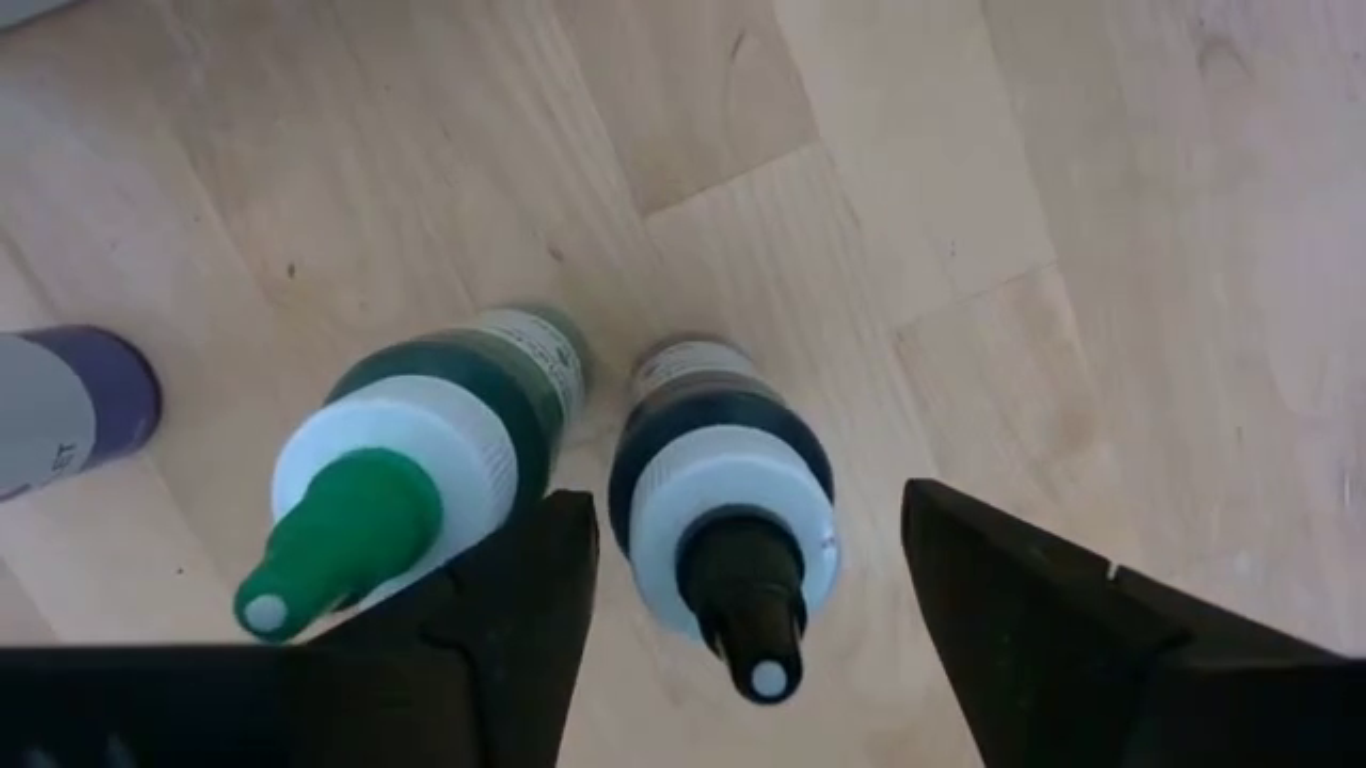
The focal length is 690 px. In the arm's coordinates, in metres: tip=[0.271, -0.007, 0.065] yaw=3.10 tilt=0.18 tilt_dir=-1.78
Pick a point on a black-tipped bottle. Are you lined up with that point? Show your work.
Black-tipped bottle: at (728, 508)
Where the gripper would land: (753, 503)
Gap right in the image ~ -0.006 m
Gap up in the image ~ 0.008 m
Image right, in the arm's axes = (cos(yaw), sin(yaw)) = (cos(3.10), sin(3.10)) = (-0.999, 0.042)
Image up, in the arm's axes = (-sin(yaw), cos(yaw)) = (-0.042, -0.999)
Move = gap right * image right + gap up * image up = -0.006 * (-0.999, 0.042) + 0.008 * (-0.042, -0.999) = (0.006, -0.008) m
Goal = tip + move = (0.271, -0.007) + (0.006, -0.008) = (0.277, -0.015) m
Distance to move = sqrt(0.006**2 + (-0.008)**2) = 0.010 m
Lined up (within 0.02 m)? 0.010 < 0.02, so yes
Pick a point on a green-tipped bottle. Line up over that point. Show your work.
Green-tipped bottle: at (404, 502)
Where the gripper would land: (753, 503)
Gap right in the image ~ -0.042 m
Gap up in the image ~ 0.012 m
Image right, in the arm's axes = (cos(yaw), sin(yaw)) = (cos(3.10), sin(3.10)) = (-0.999, 0.042)
Image up, in the arm's axes = (-sin(yaw), cos(yaw)) = (-0.042, -0.999)
Move = gap right * image right + gap up * image up = -0.042 * (-0.999, 0.042) + 0.012 * (-0.042, -0.999) = (0.041, -0.014) m
Goal = tip + move = (0.271, -0.007) + (0.041, -0.014) = (0.312, -0.021) m
Distance to move = sqrt(0.041**2 + (-0.014)**2) = 0.043 m
Lined up before moving (within 0.02 m)? 0.043 >= 0.02, so no
